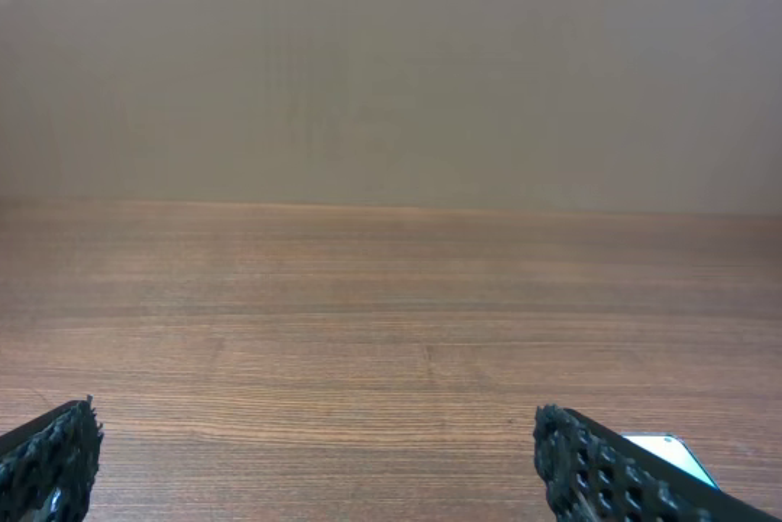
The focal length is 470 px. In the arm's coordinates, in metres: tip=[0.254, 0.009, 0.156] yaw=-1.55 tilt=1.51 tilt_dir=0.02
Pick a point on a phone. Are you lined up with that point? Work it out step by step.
Phone: at (665, 444)
Spot straight below the gripper: below the image
Offset right in the image ~ 0.220 m
Offset up in the image ~ 0.135 m
Image right, in the arm's axes = (cos(yaw), sin(yaw)) = (cos(-1.55), sin(-1.55)) = (0.021, -1.000)
Image up, in the arm's axes = (-sin(yaw), cos(yaw)) = (1.000, 0.021)
Move = offset right * image right + offset up * image up = 0.220 * (0.021, -1.000) + 0.135 * (1.000, 0.021) = (0.140, -0.217) m
New position = tip + move = (0.254, 0.009) + (0.140, -0.217) = (0.394, -0.208) m
Distance to move = sqrt(0.140**2 + (-0.217)**2) = 0.258 m
Lined up (within 0.02 m)? 0.258 >= 0.02, so no
